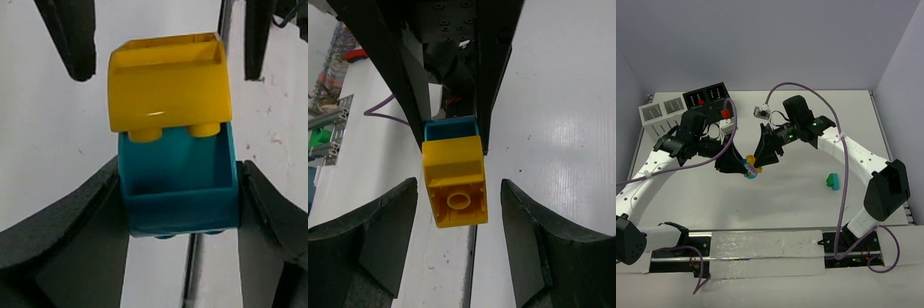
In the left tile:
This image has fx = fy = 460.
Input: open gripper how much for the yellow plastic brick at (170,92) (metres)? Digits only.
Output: 0.031
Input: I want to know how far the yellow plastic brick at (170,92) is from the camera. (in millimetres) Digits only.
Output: 116
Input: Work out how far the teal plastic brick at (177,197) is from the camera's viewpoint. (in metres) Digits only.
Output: 0.122
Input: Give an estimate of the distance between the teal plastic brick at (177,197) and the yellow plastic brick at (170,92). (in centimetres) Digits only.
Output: 2.8
